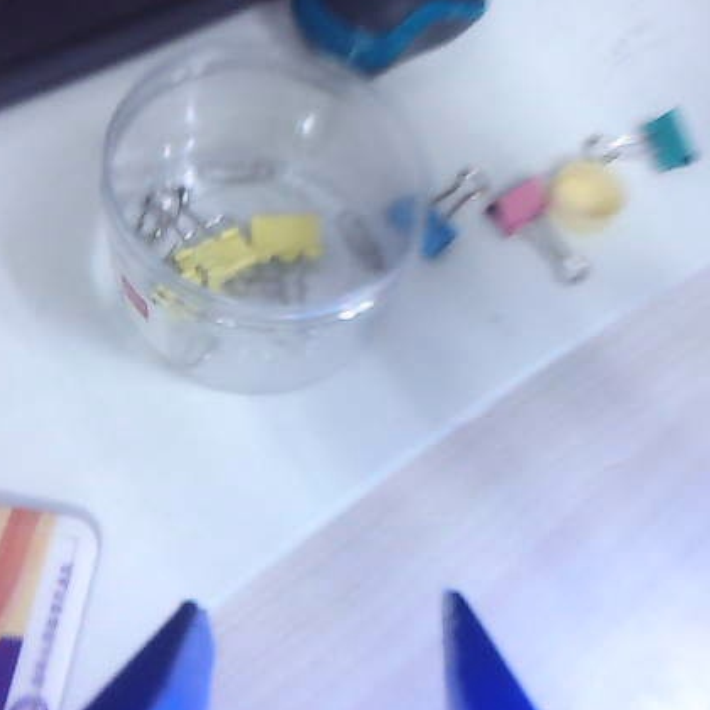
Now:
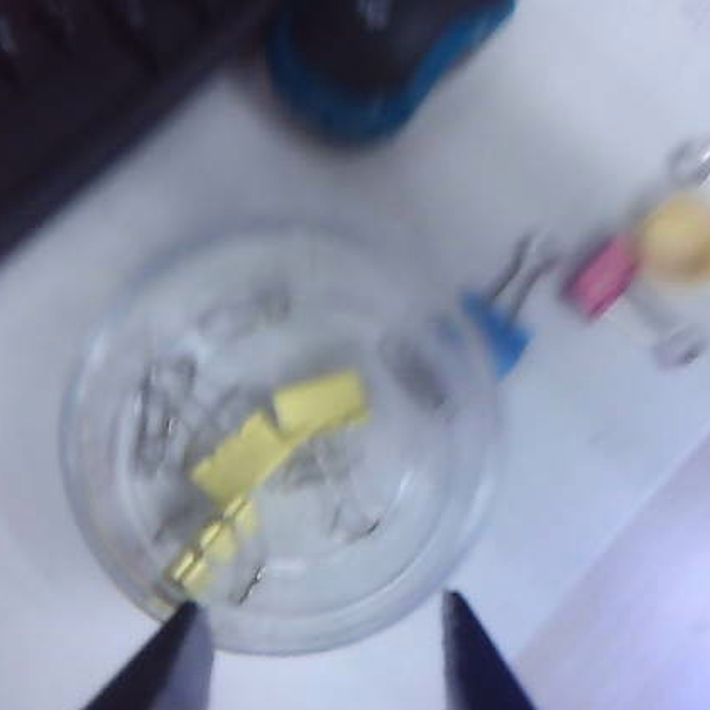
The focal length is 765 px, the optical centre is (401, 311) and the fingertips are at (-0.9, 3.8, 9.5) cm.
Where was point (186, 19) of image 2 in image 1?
out of view
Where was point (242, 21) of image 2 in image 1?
out of view
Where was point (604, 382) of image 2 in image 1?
[509, 282]
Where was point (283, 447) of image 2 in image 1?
[251, 254]
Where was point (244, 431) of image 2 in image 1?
[223, 237]
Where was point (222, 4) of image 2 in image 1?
out of view
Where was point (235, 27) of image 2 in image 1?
out of view
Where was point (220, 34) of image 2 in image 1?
out of view
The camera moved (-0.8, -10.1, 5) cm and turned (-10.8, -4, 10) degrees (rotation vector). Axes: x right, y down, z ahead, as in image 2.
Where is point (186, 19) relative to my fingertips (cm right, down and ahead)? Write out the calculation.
Match in image 1: out of view, so can't triangulate
Depth by eye ≈ 24.4 cm
Right of the camera = (x - centre x) * depth / focal length = (186 - 401) * 24.4 / 765 = -6.9 cm
Down from the camera = (y - centre y) * depth / focal length = (19 - 311) * 24.4 / 765 = -9.3 cm
From the fingertips = (right, down, depth) - fingertips = (-6.9, -9.3, 24.4) - (-0.9, 3.8, 9.5) = (-6.0, -13.1, 14.9) cm
Would the fingertips close on that exact spot? no
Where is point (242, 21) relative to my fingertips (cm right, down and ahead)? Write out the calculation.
Match in image 1: out of view, so can't triangulate
Depth by eye ≈ 25.1 cm
Right of the camera = (x - centre x) * depth / focal length = (242 - 401) * 25.1 / 765 = -5.2 cm
Down from the camera = (y - centre y) * depth / focal length = (21 - 311) * 25.1 / 765 = -9.5 cm
From the fingertips = (right, down, depth) - fingertips = (-5.2, -9.5, 25.1) - (-0.9, 3.8, 9.5) = (-4.3, -13.3, 15.6) cm
Would the fingertips close on that exact spot? no
